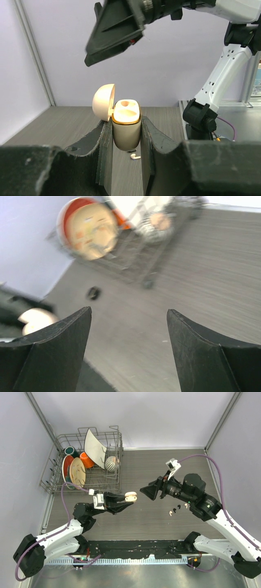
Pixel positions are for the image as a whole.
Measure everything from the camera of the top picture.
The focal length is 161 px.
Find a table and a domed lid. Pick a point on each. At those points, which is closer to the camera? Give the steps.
Table: pixel (61, 122), depth ~ 78.4 cm
Domed lid: pixel (103, 102), depth ~ 11.7 cm
Compare the depths: 11.7 < 78.4
Closer: domed lid
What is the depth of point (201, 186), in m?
0.030
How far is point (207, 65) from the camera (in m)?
0.715
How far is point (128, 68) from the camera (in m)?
0.787
